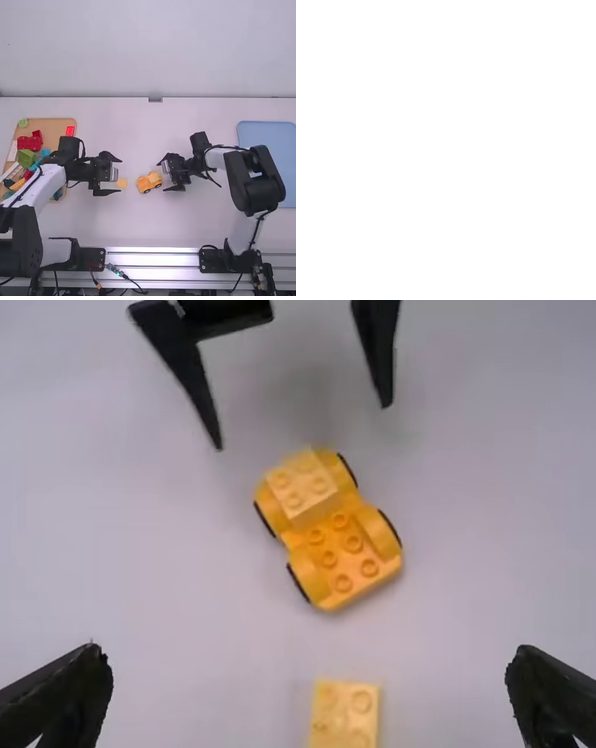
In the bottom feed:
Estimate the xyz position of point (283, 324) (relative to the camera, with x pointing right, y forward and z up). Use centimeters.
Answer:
(-1.2, 34.6, 17.0)

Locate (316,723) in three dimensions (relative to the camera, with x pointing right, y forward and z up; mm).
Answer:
(9, 195, -95)

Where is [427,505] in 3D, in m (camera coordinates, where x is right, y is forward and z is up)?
(0.078, 0.243, 0.011)

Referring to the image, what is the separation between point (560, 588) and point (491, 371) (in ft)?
0.490

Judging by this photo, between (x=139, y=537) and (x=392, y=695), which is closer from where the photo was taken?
(x=392, y=695)

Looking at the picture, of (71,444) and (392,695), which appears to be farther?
(71,444)

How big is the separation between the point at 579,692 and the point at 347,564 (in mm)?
152

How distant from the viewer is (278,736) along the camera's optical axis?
0.213 m

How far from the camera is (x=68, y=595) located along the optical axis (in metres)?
0.288

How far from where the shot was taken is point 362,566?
21.6 cm

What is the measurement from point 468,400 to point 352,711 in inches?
8.03

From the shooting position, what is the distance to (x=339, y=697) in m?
0.197

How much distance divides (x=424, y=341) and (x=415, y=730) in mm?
256

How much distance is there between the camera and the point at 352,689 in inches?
7.73

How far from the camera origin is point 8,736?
2.59 inches

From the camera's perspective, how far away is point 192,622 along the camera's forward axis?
0.831 feet

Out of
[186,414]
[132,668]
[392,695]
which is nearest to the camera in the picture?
[392,695]

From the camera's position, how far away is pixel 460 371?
277 millimetres

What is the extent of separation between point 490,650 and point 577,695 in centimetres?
14.3

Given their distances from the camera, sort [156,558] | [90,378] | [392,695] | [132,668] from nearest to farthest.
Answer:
[392,695] → [132,668] → [156,558] → [90,378]

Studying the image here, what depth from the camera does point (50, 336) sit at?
1.449ft

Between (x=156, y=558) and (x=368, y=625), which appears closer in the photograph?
(x=368, y=625)

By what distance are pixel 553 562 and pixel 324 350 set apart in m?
0.221
